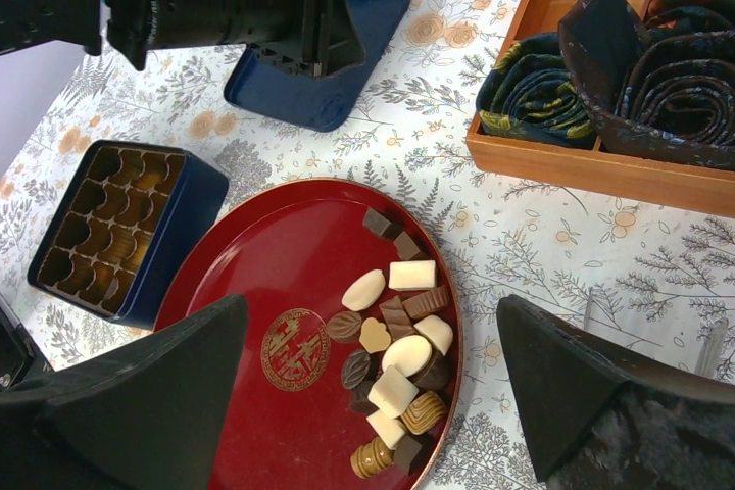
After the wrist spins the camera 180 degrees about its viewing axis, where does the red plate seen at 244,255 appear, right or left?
Right
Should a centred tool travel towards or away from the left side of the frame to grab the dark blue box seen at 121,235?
Towards
